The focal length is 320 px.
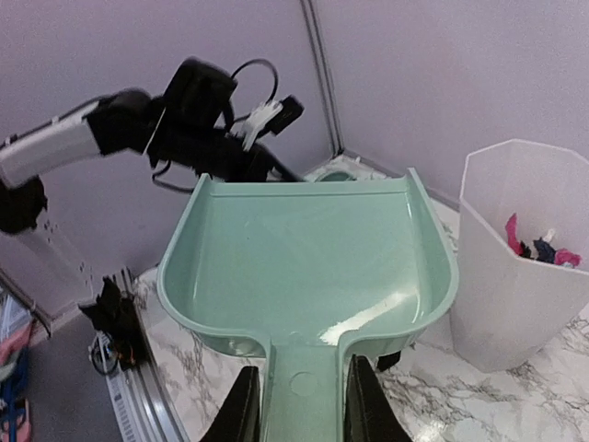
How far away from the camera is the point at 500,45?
0.395 m

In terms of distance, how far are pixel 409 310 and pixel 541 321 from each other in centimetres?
25.6

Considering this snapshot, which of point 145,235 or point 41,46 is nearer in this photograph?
point 41,46

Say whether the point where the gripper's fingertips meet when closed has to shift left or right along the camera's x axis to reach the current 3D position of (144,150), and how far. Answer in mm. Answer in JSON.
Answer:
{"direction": "left", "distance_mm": 166}

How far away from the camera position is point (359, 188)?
17.6 centimetres

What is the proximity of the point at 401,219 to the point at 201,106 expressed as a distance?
25.7 centimetres

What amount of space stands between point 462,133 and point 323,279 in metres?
0.583

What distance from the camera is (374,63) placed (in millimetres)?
676

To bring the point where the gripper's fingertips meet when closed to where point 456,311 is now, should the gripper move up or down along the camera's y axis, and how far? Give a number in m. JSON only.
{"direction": "down", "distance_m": 0.079}

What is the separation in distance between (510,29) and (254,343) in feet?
1.870

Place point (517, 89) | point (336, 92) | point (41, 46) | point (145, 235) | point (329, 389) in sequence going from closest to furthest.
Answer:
1. point (329, 389)
2. point (517, 89)
3. point (41, 46)
4. point (145, 235)
5. point (336, 92)

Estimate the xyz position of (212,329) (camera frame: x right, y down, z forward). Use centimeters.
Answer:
(-2.7, 4.0, 10.9)

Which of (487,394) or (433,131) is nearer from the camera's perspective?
(487,394)

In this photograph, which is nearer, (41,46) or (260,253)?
(260,253)

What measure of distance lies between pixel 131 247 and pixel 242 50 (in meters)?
0.581

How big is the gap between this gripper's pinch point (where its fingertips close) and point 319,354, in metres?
0.013

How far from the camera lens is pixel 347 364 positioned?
0.094 metres

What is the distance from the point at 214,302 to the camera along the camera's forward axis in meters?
0.145

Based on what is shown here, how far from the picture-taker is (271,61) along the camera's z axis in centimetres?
75.7

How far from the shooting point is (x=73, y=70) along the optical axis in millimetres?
507

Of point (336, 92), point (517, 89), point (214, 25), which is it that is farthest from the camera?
point (336, 92)

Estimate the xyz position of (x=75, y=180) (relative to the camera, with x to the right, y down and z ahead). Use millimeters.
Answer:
(-487, -87, 614)

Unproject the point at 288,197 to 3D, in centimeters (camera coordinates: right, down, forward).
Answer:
(0.1, -1.2, 17.5)

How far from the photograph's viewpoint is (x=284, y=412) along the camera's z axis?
8.5 cm

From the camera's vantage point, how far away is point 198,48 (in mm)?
642

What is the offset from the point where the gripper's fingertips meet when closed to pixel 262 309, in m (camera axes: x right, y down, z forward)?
(-0.012, -0.010, 0.050)

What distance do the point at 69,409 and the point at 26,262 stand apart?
36.7 cm
